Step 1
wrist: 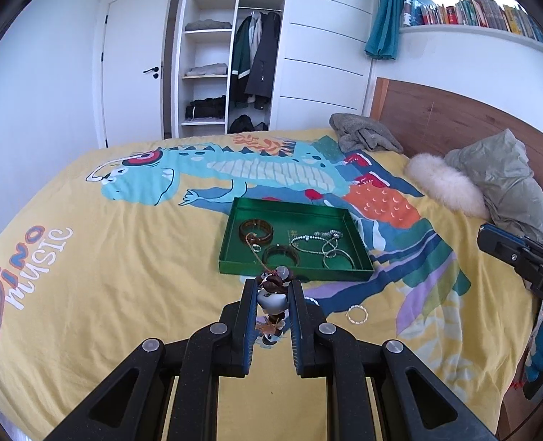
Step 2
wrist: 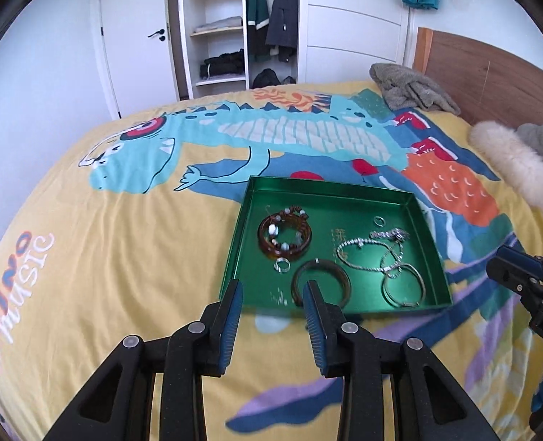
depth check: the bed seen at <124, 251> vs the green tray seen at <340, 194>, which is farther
The green tray.

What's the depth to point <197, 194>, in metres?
0.38 m.

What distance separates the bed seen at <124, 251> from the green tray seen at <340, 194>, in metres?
0.38 m.

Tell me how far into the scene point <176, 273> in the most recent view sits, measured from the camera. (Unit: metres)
0.28 m.

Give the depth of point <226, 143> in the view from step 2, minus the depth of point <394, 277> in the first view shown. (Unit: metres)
0.10 m.

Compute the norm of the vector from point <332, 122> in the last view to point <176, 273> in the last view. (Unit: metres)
0.56 m.

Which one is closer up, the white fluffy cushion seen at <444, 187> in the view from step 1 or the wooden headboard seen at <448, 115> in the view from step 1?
The white fluffy cushion.

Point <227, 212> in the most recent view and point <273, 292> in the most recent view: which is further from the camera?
Point <227, 212> in the most recent view.

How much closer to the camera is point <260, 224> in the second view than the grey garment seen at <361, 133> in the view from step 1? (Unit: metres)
0.55 m.

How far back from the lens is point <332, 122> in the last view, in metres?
0.58 m.

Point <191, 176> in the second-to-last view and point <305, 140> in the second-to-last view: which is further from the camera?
Point <305, 140> in the second-to-last view.

